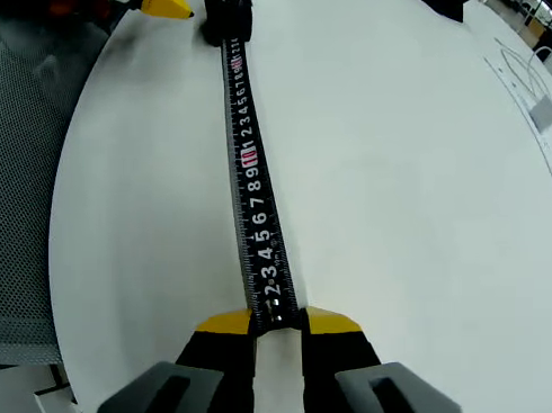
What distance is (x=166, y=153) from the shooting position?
0.526 ft

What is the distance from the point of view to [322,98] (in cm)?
17.3

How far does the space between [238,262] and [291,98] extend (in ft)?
0.418

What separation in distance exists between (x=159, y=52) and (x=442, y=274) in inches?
13.18

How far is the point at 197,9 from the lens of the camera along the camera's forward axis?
0.766 feet

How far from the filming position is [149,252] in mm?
139

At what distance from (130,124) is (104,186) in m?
0.059

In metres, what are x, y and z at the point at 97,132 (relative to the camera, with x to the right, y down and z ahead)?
(-0.168, -0.069, 0.171)

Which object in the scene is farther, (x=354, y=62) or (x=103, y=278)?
(x=354, y=62)

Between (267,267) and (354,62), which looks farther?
(354,62)

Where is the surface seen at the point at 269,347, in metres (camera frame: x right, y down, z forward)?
(-0.003, 0.082, 0.122)

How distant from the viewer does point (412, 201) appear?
14.7 centimetres

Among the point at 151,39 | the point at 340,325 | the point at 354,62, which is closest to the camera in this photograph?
the point at 340,325

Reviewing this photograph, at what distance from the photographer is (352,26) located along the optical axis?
0.691ft

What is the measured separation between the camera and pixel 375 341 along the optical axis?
0.121 metres

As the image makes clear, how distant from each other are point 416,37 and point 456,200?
228mm

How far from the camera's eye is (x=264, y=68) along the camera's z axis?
185 millimetres

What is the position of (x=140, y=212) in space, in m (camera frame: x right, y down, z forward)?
(-0.094, 0.005, 0.147)

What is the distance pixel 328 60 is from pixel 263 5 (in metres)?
0.146

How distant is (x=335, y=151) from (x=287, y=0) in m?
0.251

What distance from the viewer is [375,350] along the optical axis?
119mm

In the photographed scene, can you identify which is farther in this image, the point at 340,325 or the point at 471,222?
the point at 471,222

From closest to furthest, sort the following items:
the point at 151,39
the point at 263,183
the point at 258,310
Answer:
the point at 258,310 < the point at 263,183 < the point at 151,39
